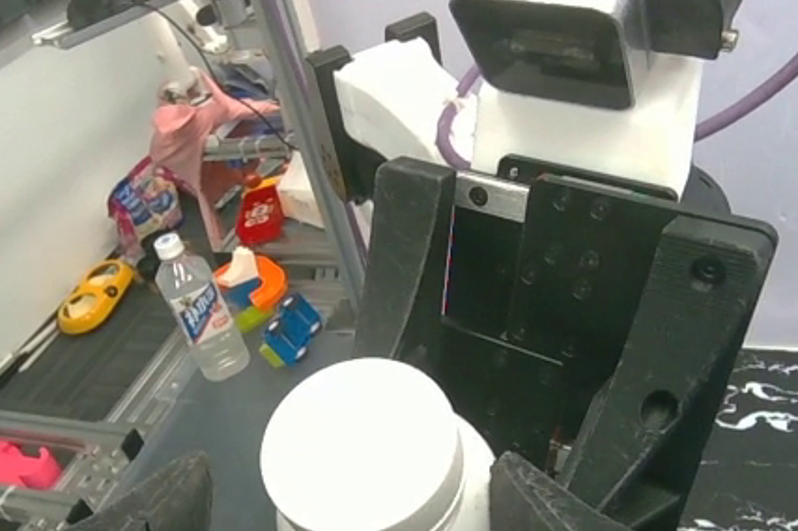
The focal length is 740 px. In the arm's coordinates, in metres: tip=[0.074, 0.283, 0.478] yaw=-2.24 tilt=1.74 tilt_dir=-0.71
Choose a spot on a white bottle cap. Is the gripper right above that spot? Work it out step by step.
White bottle cap: pixel (361, 455)
Going straight down, the gripper lands at: (348, 467)
Gap right in the picture ≈ 0.004 m
Gap up in the picture ≈ -0.005 m
Picture right, in the arm's axes = (cos(yaw), sin(yaw)) = (cos(-2.24), sin(-2.24)) = (-0.620, -0.784)
Picture up, in the arm's axes = (-sin(yaw), cos(yaw)) = (0.784, -0.620)
Move = gap right × picture right + gap up × picture up = 0.004 × (-0.620, -0.784) + (-0.005) × (0.784, -0.620) = (-0.006, 0.000) m
New position = tip + move = (0.074, 0.283) + (-0.006, 0.000) = (0.068, 0.283) m
Length of the move = √((-0.006)² + 0.000²) = 0.006 m
Lined up (within 0.02 m)? 0.006 < 0.02, so yes
